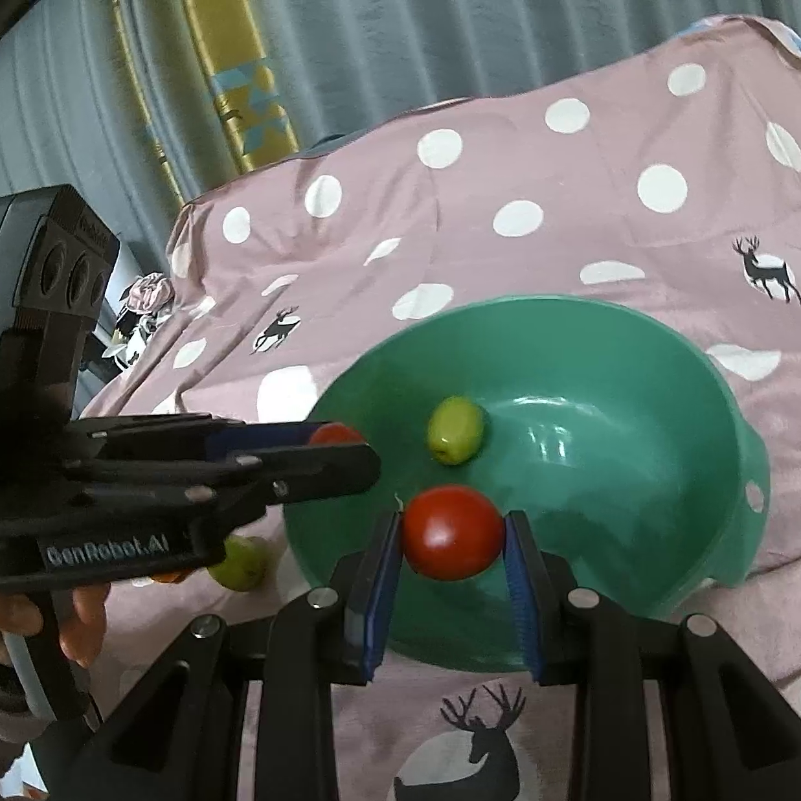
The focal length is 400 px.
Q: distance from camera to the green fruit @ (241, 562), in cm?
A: 20.6 centimeters.
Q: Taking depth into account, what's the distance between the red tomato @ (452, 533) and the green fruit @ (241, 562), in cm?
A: 17.1 centimeters.
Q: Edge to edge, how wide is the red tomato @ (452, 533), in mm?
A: 30 millimeters.
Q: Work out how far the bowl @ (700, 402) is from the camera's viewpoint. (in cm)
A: 16.3 centimeters.
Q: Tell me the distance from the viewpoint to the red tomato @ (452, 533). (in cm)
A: 10.8 centimeters.
